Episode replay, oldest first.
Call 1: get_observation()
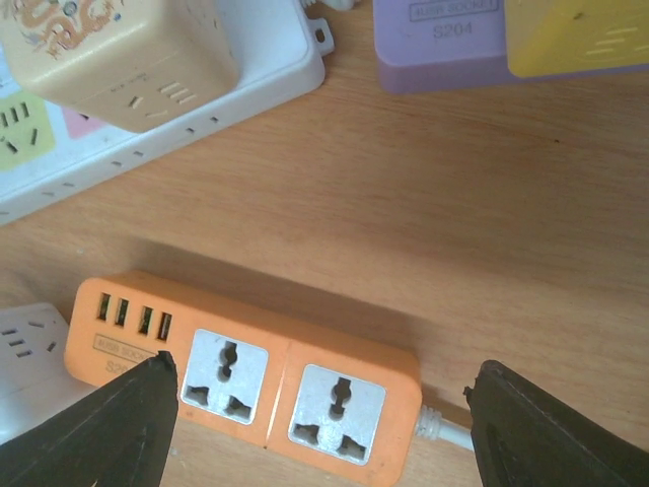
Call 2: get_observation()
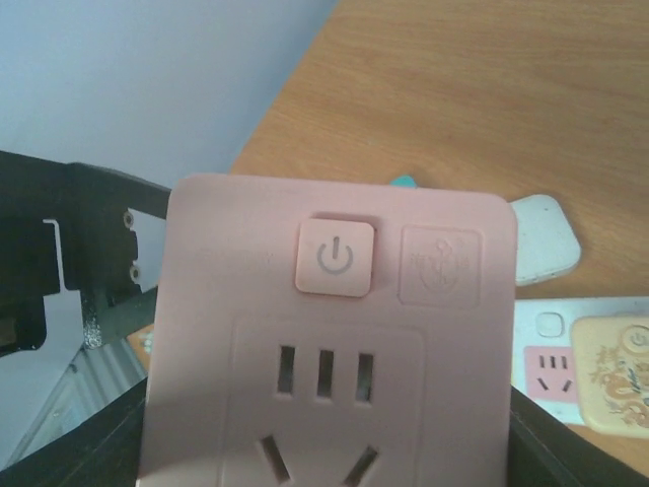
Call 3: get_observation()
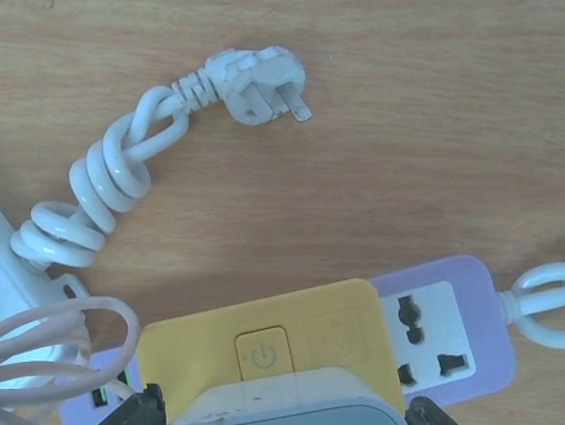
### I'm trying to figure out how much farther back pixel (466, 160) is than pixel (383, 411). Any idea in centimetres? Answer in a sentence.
The additional distance from the camera to pixel (466, 160), beyond pixel (383, 411), is 13 cm.

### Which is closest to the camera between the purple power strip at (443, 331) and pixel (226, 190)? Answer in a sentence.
In the depth comparison of the purple power strip at (443, 331) and pixel (226, 190), the closer one is the purple power strip at (443, 331).

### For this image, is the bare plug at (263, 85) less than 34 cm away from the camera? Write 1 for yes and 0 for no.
1

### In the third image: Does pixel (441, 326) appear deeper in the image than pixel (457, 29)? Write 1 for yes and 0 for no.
0

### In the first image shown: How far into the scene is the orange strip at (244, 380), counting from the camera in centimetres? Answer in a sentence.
Looking through the camera, the orange strip at (244, 380) is about 16 cm away.

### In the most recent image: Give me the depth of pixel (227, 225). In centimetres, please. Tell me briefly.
Pixel (227, 225) lies at roughly 21 cm from the camera.

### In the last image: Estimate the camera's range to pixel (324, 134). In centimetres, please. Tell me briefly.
Pixel (324, 134) sits 21 cm from the camera.

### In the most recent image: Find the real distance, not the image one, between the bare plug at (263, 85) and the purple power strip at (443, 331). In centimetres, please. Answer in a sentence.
The segment joining the bare plug at (263, 85) and the purple power strip at (443, 331) has a length of 11 cm.

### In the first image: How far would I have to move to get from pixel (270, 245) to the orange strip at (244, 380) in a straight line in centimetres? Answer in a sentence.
Between pixel (270, 245) and the orange strip at (244, 380), the distance is 6 cm.

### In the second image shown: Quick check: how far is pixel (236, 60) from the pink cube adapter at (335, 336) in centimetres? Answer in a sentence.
The straight-line distance between pixel (236, 60) and the pink cube adapter at (335, 336) is 59 cm.

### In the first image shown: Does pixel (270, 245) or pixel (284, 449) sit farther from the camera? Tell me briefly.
For pixel (270, 245) versus pixel (284, 449), the deeper object is pixel (270, 245).

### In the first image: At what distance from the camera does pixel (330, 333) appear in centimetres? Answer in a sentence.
The distance between the camera and pixel (330, 333) comes out to 18 cm.

